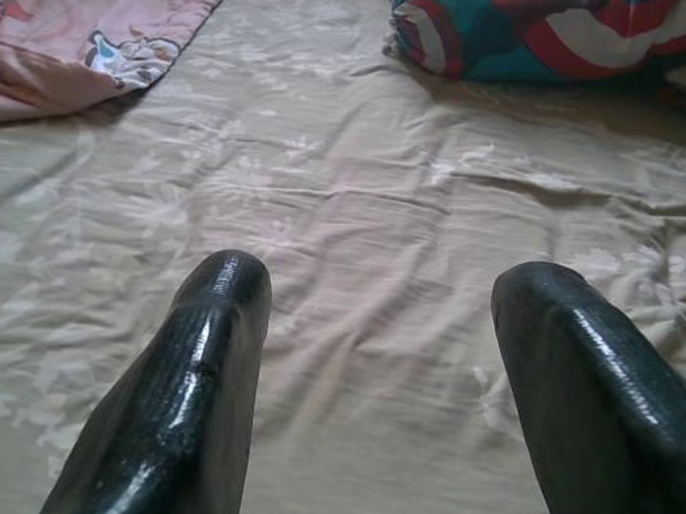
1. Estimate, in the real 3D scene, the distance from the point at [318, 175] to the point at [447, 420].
0.344 m.
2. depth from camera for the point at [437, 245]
0.595 m.
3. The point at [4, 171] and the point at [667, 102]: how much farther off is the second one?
0.342 m.
